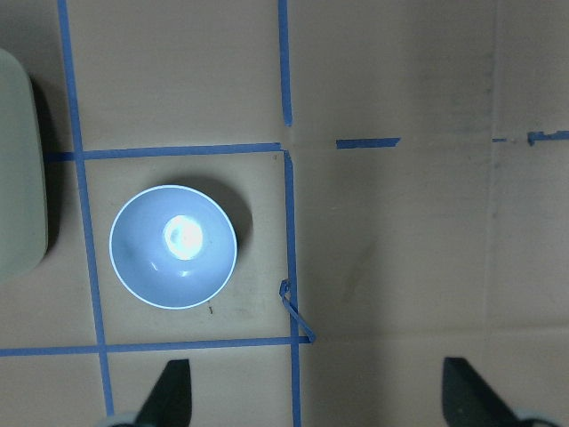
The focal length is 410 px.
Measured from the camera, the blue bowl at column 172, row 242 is 49.0 cm away.
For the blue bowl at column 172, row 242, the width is 13.6 cm.
